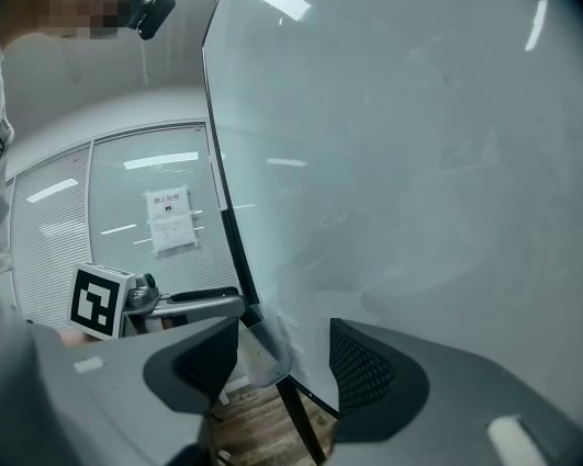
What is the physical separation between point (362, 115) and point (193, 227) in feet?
4.241

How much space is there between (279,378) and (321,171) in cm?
24.1

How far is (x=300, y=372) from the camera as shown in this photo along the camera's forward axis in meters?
0.196

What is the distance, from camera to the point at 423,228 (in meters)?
0.066

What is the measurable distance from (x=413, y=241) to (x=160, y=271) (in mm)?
1338

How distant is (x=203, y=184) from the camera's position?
47.73 inches

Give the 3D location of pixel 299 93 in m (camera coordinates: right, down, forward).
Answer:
(0.007, -0.104, 0.105)

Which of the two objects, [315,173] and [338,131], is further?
[315,173]

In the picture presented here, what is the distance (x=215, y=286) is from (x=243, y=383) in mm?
898

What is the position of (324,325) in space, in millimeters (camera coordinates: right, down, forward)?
(31, 83, 137)

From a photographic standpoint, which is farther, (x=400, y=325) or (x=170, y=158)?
(x=170, y=158)

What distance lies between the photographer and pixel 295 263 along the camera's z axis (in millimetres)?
154

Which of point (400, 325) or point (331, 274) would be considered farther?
point (331, 274)

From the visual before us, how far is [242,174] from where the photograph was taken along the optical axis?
0.698ft

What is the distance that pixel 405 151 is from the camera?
6.5cm

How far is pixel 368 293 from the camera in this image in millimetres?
96

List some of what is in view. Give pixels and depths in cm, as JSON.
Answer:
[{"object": "box", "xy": [261, 353], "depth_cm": 17.0}]

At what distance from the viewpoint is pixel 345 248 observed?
0.106 metres
